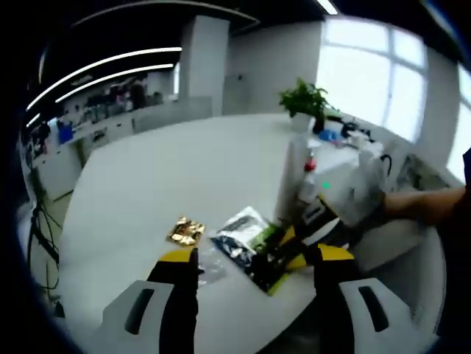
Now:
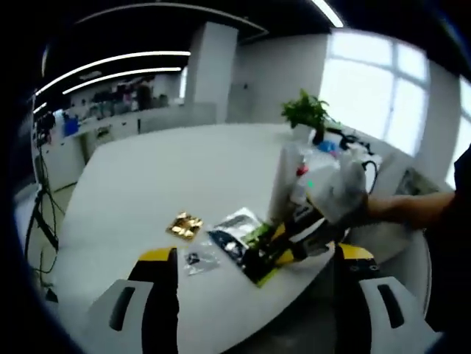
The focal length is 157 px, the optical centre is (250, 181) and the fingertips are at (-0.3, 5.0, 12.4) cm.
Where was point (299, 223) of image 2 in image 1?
[310, 226]
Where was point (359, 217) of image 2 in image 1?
[377, 218]
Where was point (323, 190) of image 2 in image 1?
[342, 192]
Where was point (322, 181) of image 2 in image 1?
[340, 182]
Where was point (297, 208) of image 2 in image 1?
[307, 208]
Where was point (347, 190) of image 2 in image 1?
[370, 192]
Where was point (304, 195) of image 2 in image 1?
[314, 194]
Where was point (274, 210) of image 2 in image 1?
[282, 209]
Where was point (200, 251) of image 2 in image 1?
[204, 261]
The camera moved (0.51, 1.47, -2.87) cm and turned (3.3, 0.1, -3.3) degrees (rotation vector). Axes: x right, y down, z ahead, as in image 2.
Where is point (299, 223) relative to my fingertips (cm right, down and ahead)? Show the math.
In image 1: (310, 226)
Lens distortion: small
Corrected for the turn = (310, 226) rotated by (-3.3, -0.1, 3.3) degrees = (308, 239)
Shift in y = 239 - 223 = 16 px
Pixels from centre = 239 - 181 = 58 px
Depth = (focal length · move down - pixels from centre · move ahead) / shift = (157 · 1.47 - 58 · (-2.87)) / 16 = (230.79 - (-166.46)) / 16 = 397.25 / 16 = 24.8 cm
Right of the camera ≈ 8.1 cm
Down from the camera ≈ 7.1 cm
From the fingertips = (right, down, depth) - fingertips = (8.1, 7.1, 24.8) - (-0.3, 5.0, 12.4) = (8.4, 2.1, 12.4) cm
If I closed now, would that point be between the fingertips? no
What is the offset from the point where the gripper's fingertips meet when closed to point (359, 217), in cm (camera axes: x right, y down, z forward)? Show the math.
In image 1: (377, 218)
Lens distortion: too large to triangulate
Depth by eye ≈ 17.2 cm
Right of the camera ≈ 14.8 cm
Down from the camera ≈ 5.0 cm
From the fingertips = (right, down, depth) - fingertips = (14.8, 5.0, 17.2) - (-0.3, 5.0, 12.4) = (15.1, 0.0, 4.8) cm
If I closed now, would that point be between the fingertips? no
